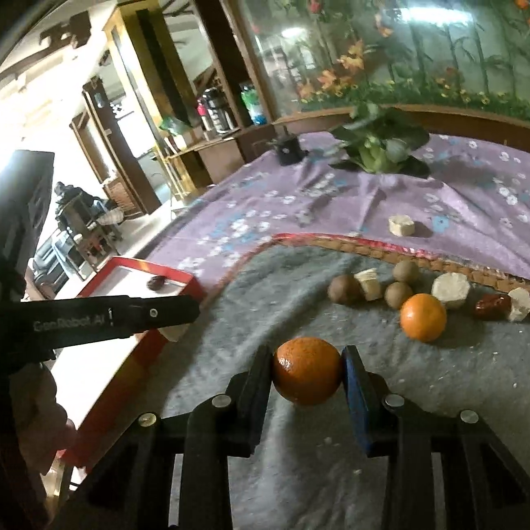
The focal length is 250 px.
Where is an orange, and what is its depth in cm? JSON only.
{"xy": [306, 370], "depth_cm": 10.5}
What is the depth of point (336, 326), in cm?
19.2
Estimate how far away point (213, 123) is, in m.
1.433
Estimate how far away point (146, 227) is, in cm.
277.0
